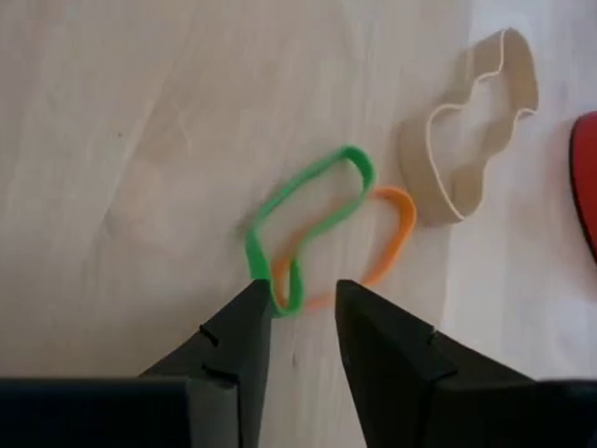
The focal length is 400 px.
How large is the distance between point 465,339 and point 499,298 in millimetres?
38

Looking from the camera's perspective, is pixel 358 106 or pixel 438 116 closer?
pixel 358 106

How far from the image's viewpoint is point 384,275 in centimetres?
15.8

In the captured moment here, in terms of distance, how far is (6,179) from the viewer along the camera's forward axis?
8.6cm

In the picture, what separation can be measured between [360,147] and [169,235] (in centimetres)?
8.9

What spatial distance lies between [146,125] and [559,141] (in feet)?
0.954

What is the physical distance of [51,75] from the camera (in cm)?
9.6

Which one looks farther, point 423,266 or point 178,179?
point 423,266

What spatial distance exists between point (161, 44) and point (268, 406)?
0.369ft

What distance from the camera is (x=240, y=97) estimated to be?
0.434ft

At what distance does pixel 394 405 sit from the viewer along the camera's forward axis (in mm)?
71

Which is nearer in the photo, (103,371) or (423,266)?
(103,371)

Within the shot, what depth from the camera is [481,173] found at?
8.00 inches

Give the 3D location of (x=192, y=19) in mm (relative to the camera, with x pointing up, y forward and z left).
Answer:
(66, 126, 34)

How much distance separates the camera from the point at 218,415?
1.73 inches

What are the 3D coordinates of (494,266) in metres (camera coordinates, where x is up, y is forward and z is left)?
(-0.021, 0.209, -0.097)

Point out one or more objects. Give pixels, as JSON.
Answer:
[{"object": "tan band", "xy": [472, 125]}, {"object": "green rubber band", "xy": [310, 205]}]

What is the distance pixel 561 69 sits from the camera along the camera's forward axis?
1.073 ft
